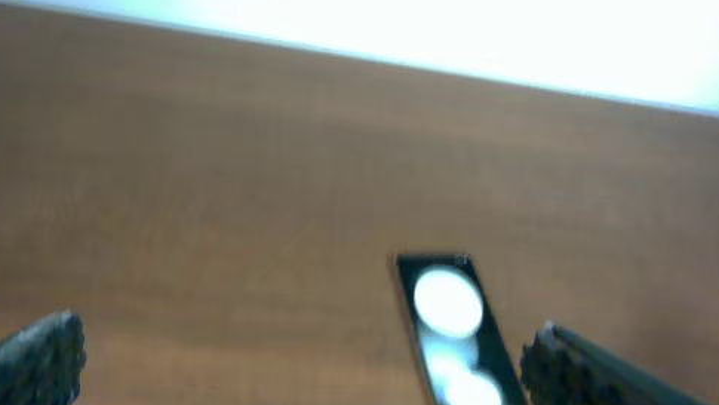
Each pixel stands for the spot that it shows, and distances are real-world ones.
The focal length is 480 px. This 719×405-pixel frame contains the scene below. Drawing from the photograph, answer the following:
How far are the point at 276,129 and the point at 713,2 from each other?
21.65 inches

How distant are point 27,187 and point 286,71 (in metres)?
0.312

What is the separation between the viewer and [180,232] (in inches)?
15.41

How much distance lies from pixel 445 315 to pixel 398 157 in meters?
0.186

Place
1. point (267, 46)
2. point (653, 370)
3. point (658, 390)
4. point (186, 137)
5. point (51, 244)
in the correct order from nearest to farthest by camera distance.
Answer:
point (658, 390), point (51, 244), point (653, 370), point (186, 137), point (267, 46)

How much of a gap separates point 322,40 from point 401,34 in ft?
0.335

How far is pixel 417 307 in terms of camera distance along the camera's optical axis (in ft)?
1.283

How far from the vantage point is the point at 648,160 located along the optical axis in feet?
2.014

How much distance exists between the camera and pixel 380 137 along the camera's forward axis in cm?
53.3

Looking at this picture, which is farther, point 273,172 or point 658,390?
point 273,172

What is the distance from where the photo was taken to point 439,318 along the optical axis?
0.388 m

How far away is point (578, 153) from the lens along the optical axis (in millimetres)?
592

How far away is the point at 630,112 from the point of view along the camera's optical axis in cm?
69.0

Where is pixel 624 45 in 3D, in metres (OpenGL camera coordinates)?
(0.343, 0.205, -0.644)

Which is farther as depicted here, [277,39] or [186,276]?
[277,39]

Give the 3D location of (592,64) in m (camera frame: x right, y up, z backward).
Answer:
(0.310, 0.185, -0.663)

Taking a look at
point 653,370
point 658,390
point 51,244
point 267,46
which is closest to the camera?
point 658,390

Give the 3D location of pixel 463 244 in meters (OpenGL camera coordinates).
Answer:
(0.094, -0.037, -0.455)

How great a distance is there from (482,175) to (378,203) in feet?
0.431

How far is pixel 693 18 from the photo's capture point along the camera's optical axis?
2.035 ft

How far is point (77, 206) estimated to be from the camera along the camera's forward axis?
383 millimetres

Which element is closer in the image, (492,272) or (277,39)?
(492,272)

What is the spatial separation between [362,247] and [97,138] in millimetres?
273
